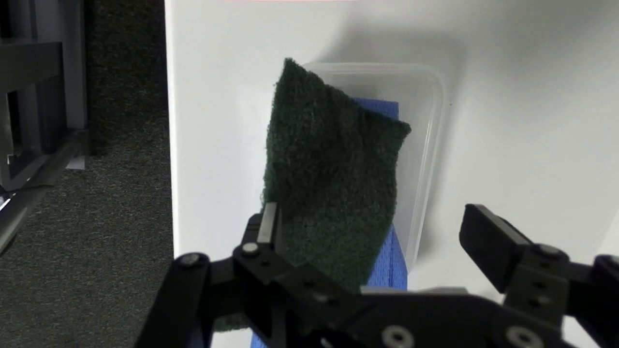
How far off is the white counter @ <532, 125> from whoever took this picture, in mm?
353
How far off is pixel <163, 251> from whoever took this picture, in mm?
1226
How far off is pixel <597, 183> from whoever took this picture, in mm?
427
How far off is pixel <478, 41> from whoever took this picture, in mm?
294
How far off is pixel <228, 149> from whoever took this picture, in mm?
263
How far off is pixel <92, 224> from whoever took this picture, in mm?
1107
